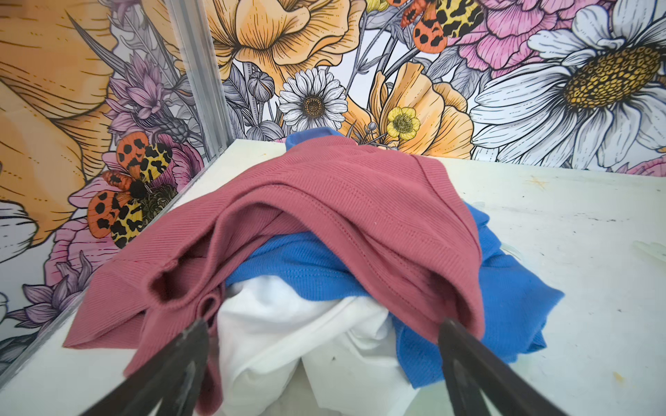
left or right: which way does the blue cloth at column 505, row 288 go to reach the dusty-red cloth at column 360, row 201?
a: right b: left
b
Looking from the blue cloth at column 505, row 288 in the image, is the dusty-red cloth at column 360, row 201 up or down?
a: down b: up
b
